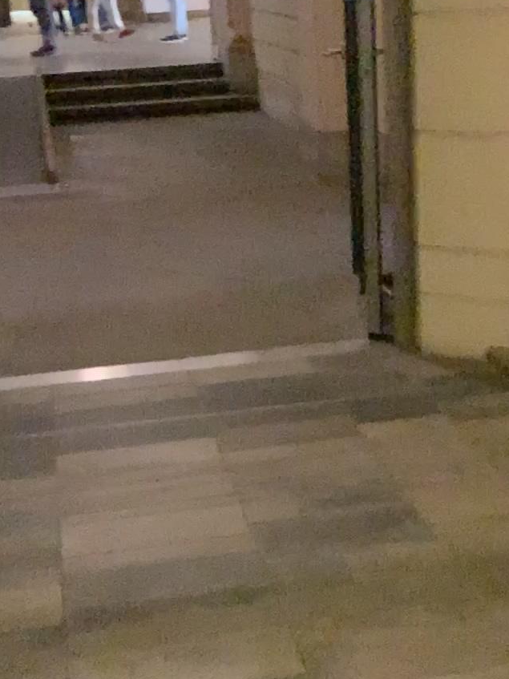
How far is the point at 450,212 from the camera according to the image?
4.49 meters

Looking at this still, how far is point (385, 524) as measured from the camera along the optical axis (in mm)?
3370

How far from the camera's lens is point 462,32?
14.1 ft

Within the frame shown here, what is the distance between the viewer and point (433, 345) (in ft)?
15.3

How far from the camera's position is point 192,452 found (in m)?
3.94

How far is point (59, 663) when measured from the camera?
281 centimetres

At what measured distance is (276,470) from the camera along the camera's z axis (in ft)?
12.3
